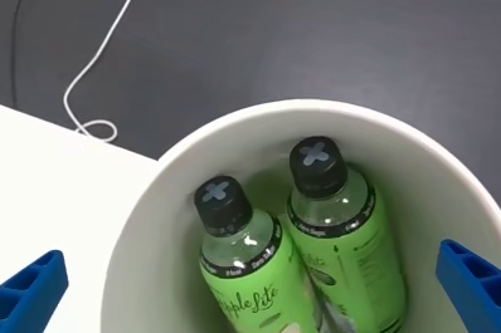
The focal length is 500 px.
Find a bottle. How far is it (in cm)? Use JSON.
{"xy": [253, 270], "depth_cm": 29.9}
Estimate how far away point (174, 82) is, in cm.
130.0
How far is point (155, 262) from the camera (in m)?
0.300
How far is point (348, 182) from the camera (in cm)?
30.0
